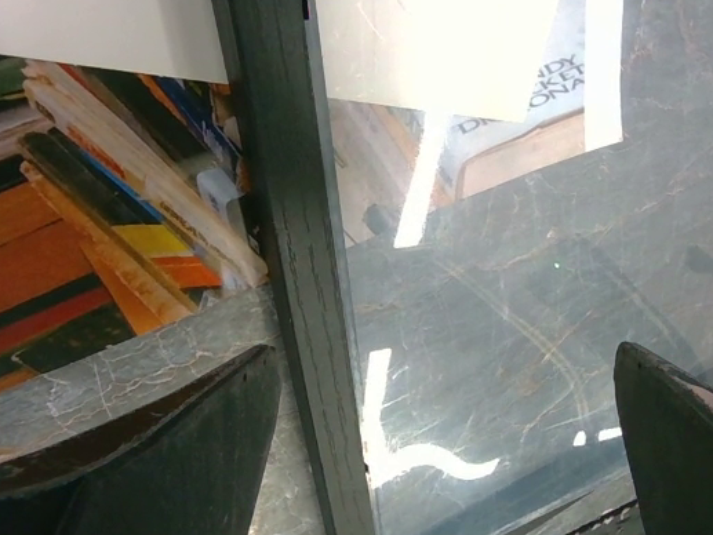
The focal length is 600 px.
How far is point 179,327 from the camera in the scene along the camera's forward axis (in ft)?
0.56

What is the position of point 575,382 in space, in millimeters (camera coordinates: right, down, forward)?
(106, 56, 274)

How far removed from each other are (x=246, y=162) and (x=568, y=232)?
0.13 m

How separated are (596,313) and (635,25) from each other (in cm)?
12.3

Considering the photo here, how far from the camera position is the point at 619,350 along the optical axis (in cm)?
13.5

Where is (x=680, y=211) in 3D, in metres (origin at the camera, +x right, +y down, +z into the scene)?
(0.146, -0.026, 0.251)

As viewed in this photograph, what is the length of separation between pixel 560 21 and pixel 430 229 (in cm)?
7.6

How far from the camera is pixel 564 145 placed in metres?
0.20

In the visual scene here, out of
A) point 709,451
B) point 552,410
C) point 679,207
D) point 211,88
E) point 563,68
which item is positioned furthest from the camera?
point 552,410

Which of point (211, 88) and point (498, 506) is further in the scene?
point (498, 506)

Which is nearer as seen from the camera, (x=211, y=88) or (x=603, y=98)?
(x=211, y=88)

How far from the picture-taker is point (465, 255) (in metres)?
0.20

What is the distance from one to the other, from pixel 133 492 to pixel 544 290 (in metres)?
0.18

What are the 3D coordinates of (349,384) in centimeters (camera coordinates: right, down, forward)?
(-0.1, 3.9, 19.9)

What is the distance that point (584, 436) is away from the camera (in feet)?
0.99

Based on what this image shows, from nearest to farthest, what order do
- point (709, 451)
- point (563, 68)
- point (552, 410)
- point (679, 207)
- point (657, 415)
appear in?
1. point (709, 451)
2. point (657, 415)
3. point (563, 68)
4. point (679, 207)
5. point (552, 410)

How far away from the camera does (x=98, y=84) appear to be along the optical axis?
135 millimetres

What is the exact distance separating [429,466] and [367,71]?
168mm

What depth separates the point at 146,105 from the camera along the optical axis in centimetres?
14.0

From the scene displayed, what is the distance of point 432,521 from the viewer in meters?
0.27

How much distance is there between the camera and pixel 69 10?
0.417 ft

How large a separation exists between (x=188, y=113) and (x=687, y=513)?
0.13 metres

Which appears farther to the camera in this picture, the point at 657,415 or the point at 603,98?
the point at 603,98
